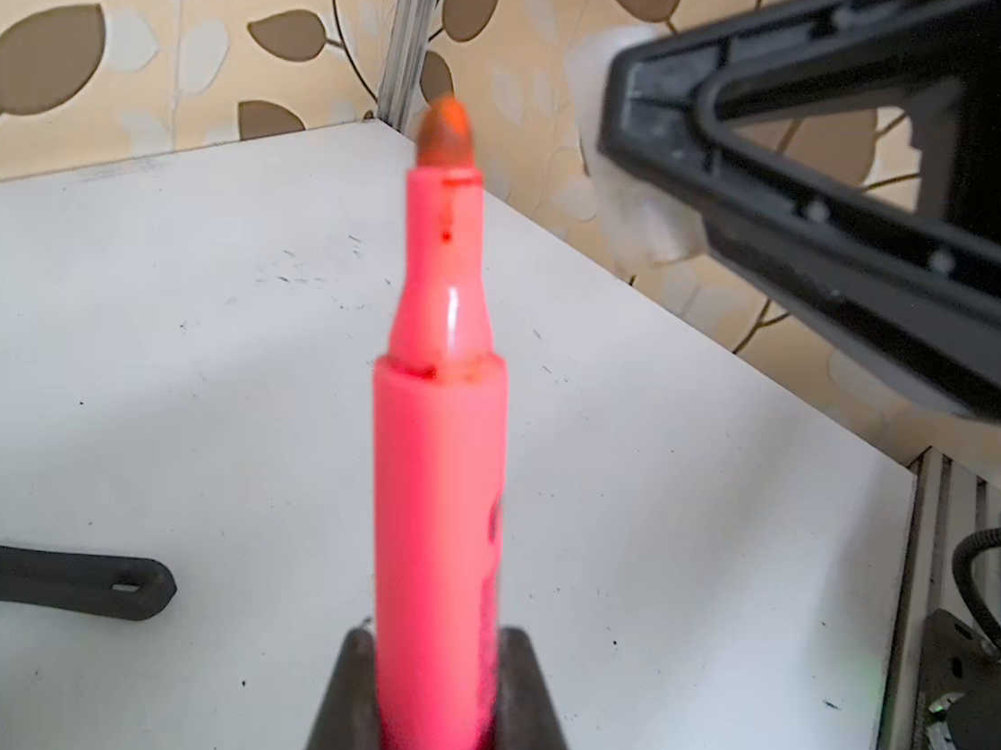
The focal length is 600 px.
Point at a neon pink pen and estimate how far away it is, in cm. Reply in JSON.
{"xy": [441, 389], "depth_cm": 5.9}
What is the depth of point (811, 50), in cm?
8.4
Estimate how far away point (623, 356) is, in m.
0.549
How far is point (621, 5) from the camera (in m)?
0.636
